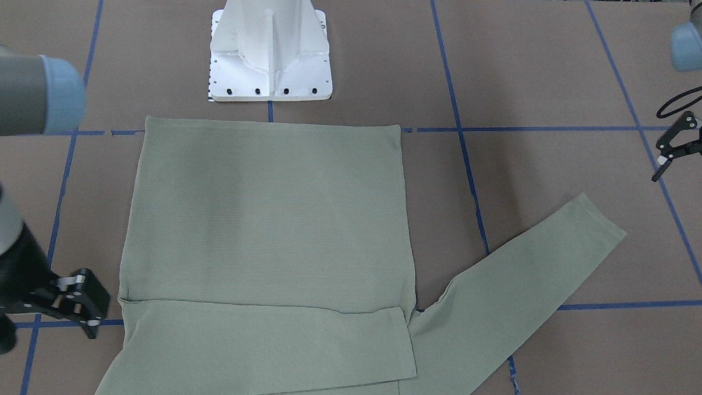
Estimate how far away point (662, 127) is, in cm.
105.8
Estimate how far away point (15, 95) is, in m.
0.443
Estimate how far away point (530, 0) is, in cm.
119.4
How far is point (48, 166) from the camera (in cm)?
93.7
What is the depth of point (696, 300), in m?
0.883
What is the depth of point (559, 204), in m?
0.957
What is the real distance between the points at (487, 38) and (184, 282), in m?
0.900
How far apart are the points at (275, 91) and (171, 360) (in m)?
0.587
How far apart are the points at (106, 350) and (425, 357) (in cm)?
53.2
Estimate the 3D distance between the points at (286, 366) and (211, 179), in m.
0.394
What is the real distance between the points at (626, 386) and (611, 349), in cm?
6.5
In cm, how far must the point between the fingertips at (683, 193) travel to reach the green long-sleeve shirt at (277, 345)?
67.4
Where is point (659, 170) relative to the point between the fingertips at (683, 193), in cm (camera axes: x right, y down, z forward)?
-3.8, -3.5, -0.2
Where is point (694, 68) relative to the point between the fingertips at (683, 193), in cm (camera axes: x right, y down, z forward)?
2.6, -19.5, 1.1
